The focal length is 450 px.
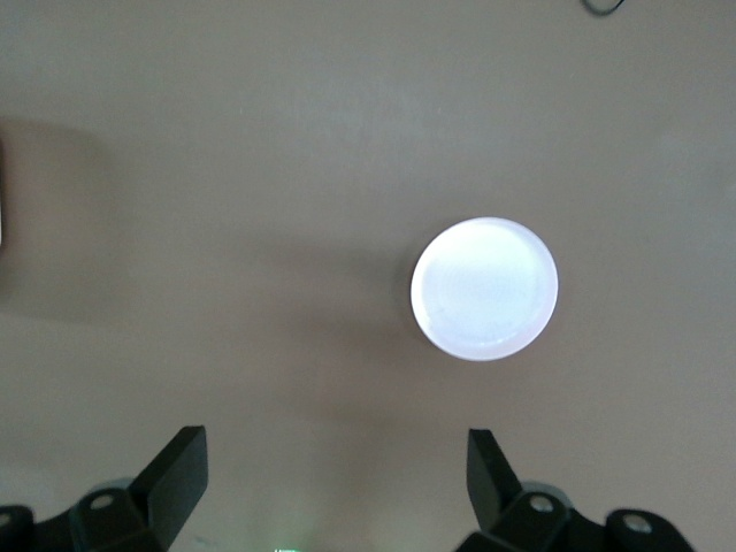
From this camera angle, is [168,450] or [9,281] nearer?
[168,450]

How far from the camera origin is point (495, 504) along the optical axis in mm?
117

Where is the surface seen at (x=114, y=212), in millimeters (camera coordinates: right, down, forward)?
(-335, -86, 578)

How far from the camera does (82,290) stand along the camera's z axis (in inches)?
23.66

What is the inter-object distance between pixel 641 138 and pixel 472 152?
206mm

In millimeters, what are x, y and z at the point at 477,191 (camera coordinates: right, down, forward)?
(134, -108, 558)

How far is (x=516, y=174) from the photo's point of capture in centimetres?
55.2

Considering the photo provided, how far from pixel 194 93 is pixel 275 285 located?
25.8 centimetres

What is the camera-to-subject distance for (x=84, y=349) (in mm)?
618

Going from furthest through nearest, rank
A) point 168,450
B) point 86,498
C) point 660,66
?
point 660,66, point 168,450, point 86,498

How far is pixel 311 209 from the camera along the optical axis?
569 millimetres

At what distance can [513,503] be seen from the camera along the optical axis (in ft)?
0.355

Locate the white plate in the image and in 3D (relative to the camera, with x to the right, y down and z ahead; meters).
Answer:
(484, 290), at (0.147, 0.016, 0.576)

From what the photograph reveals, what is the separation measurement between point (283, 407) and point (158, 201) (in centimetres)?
32.5

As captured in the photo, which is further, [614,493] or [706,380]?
[614,493]

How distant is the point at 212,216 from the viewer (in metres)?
0.575

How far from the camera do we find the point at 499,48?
1.715 feet

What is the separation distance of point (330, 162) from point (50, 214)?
378 millimetres
